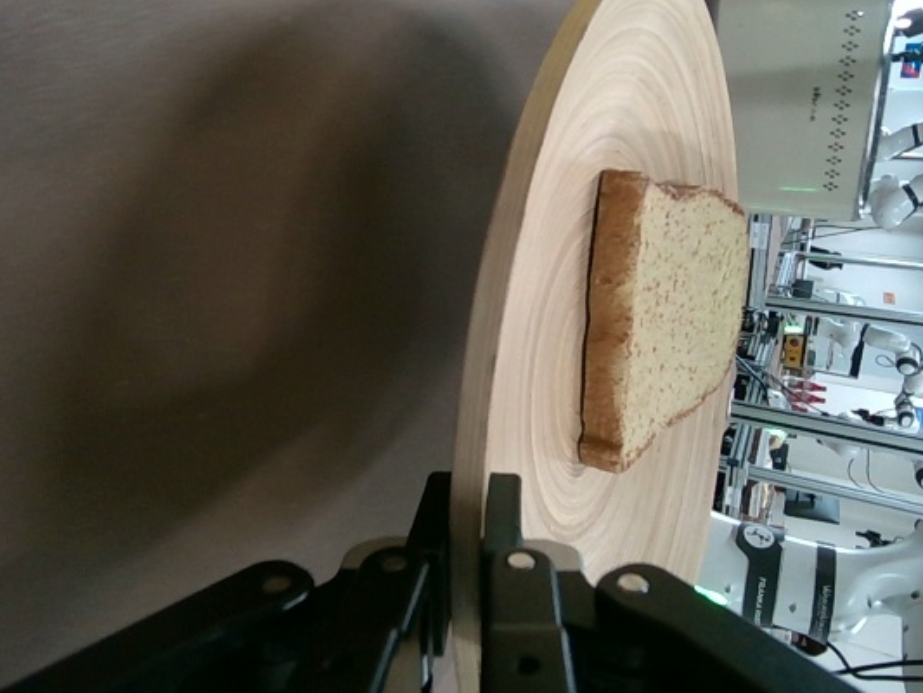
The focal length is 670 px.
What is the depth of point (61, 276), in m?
0.139
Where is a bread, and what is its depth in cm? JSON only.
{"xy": [669, 259], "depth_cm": 26.0}
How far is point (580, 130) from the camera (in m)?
0.214
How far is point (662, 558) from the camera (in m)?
0.315
